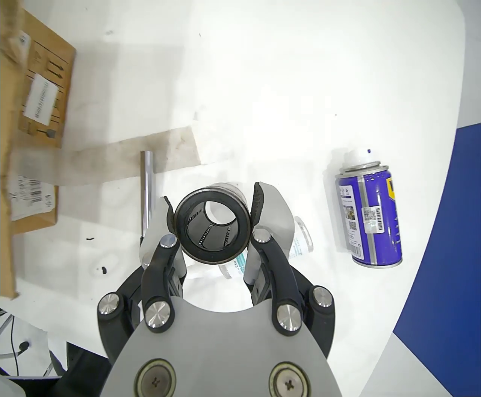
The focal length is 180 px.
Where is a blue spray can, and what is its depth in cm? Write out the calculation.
Location: (365, 182)
Edge pixels: (359, 150), (378, 267)
Apparent size = sqrt((378 - 359)^2 + (267 - 150)^2) = 119 px
Real size: about 11.5 cm
Distance from the camera = focal length * real size / apparent size = 180 * 11.5 / 119 = 17.4 cm
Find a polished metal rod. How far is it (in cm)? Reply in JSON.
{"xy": [147, 177], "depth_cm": 21.2}
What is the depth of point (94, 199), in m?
0.23
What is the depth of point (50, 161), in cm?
21.2
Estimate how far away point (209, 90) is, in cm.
20.5
